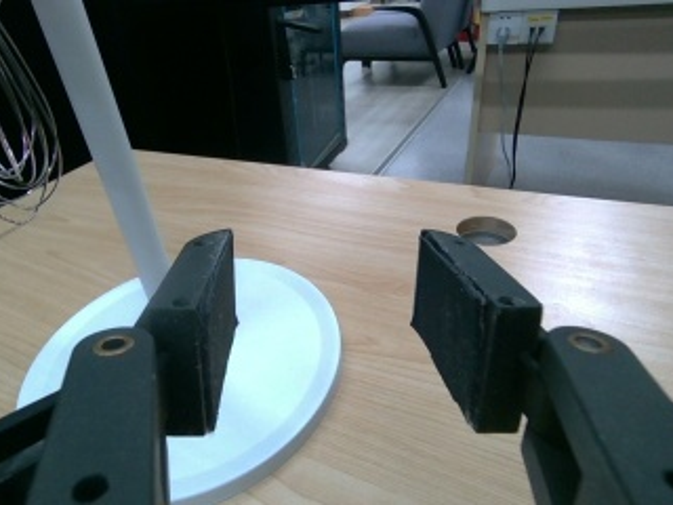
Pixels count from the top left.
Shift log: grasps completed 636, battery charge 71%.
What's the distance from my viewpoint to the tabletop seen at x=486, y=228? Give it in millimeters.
Approximately 425 millimeters.

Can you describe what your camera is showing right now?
My two dark gripper fingers are open over a wooden tabletop, with a round white base and pole on the left and a chair in the background.

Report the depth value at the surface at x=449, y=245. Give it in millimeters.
Approximately 98 millimeters.

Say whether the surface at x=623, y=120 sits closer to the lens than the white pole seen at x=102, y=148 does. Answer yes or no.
No.

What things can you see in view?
I can see a wooden table, a white pole on a round base, a bundle of thin wires, a grey chair, a wall outlet with cables and my gripper fingers.

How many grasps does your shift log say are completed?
The log says 636 grasps are completed.

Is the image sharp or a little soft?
A little soft

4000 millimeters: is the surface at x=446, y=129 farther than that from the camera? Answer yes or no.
No.

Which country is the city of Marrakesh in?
Morocco

